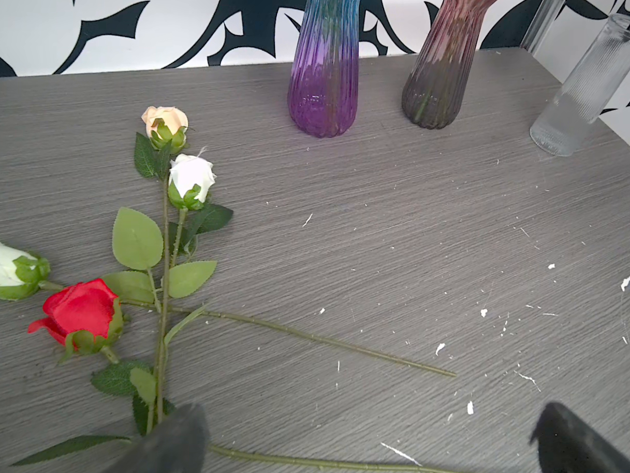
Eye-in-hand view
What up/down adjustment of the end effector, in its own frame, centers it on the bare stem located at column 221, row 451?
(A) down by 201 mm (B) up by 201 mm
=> (A) down by 201 mm
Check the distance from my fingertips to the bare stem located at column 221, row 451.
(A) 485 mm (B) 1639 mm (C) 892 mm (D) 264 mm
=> (D) 264 mm
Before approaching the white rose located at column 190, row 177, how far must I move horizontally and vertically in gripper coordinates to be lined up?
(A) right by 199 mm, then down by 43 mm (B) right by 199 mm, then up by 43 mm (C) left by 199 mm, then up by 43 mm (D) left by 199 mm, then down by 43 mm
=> (D) left by 199 mm, then down by 43 mm
